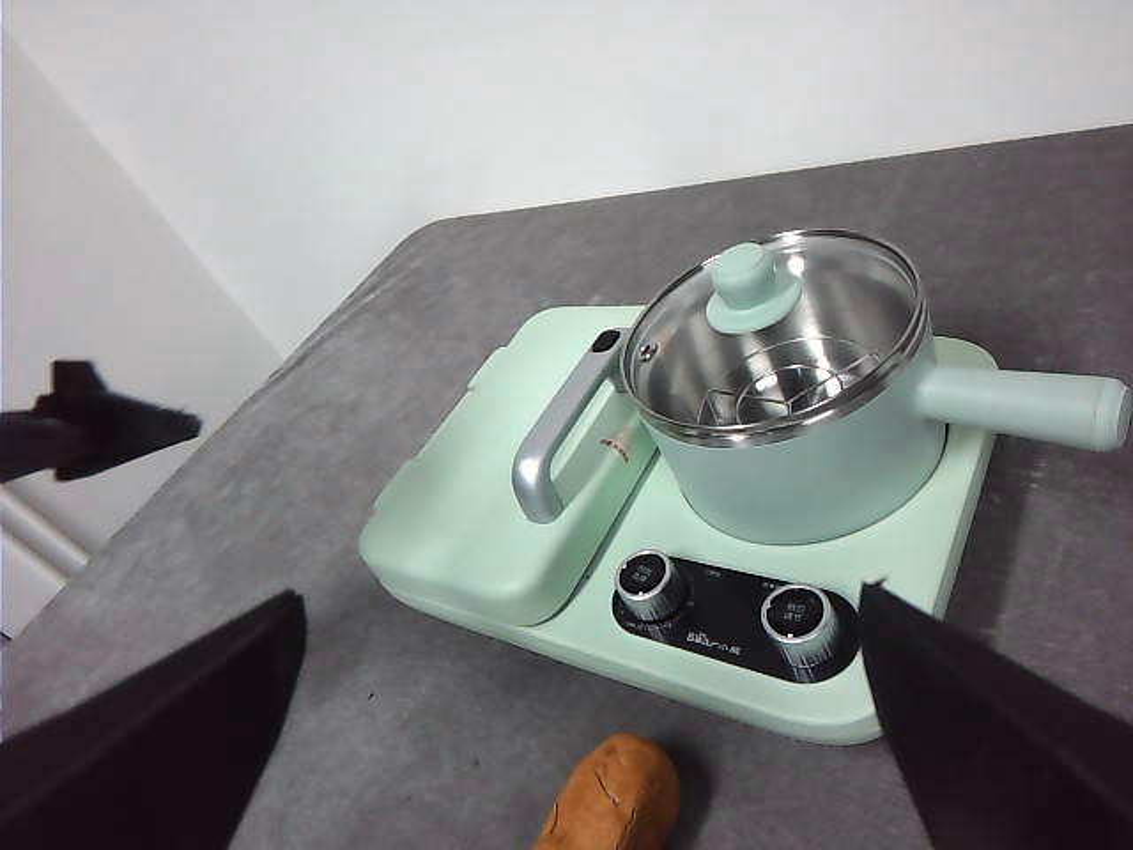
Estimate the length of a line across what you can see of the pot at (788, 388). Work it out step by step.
Physical size ~ 15.3 cm
Edge pixels: (760, 243), (850, 530)
Size in pixels = sqrt((850 - 760)**2 + (530 - 243)**2) = 301 px
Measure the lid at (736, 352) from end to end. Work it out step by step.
Physical size ~ 15.3 cm
Edge pixels: (636, 396), (915, 275)
Size in pixels = sqrt((915 - 636)**2 + (396 - 275)**2) = 304 px
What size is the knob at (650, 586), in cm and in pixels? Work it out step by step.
Physical size ~ 3.9 cm
Edge pixels: (630, 556), (669, 615)
Size in pixels = sqrt((669 - 630)**2 + (615 - 556)**2) = 71 px
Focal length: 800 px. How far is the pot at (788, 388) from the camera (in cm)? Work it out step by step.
Distance = focal length * physical size / size in pixels = 800 * 15.3 / 301 = 40.7 cm
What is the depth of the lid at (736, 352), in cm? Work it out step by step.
Distance = focal length * physical size / size in pixels = 800 * 15.3 / 304 = 40.3 cm
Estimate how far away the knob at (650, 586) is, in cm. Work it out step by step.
Distance = focal length * physical size / size in pixels = 800 * 3.9 / 71 = 43.9 cm
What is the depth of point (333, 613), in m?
0.627
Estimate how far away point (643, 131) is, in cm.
89.2
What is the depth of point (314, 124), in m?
1.123
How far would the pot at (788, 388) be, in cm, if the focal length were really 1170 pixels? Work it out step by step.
Distance = focal length * physical size / size in pixels = 1170 * 15.3 / 301 = 59.5 cm
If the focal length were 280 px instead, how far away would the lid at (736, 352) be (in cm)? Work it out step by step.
Distance = focal length * physical size / size in pixels = 280 * 15.3 / 304 = 14.1 cm
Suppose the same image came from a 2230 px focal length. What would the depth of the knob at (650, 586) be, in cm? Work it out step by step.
Distance = focal length * physical size / size in pixels = 2230 * 3.9 / 71 = 122.5 cm
